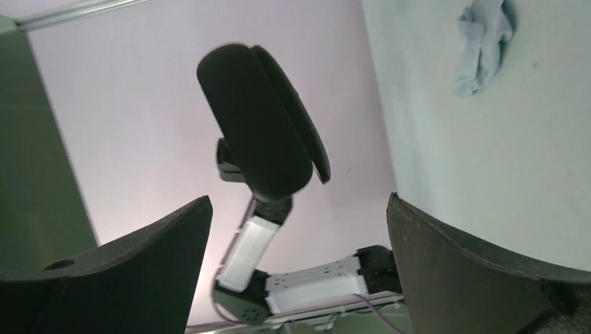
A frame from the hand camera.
### Depth reading at pixel (x=38, y=158) (cm)?
Its depth is about 124.4 centimetres.

### Is the distance from the camera to pixel (x=415, y=34) greater than the distance to pixel (x=30, y=57)? (yes/no)
No

### distance pixel (x=352, y=87) and pixel (x=30, y=57)
Use cm.
Straight line: 112.3 centimetres.

### Which is closest to the camera between pixel (x=352, y=87) and pixel (x=525, y=94)?
The nearer one is pixel (x=525, y=94).

### distance camera pixel (x=272, y=233)
Use cm.
Roughly 54.0 centimetres from the viewpoint.

### Find the distance between pixel (x=328, y=72) and the camera. Use cm.
It's roughly 86.3 centimetres from the lens.

### What's the as-the-crow-flies distance from pixel (x=272, y=233) to pixel (x=38, y=158) (cm)?
Somewhere around 122.2 centimetres.

